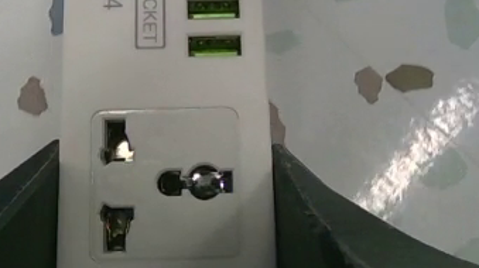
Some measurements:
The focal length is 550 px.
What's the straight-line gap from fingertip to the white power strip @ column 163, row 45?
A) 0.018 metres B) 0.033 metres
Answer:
B
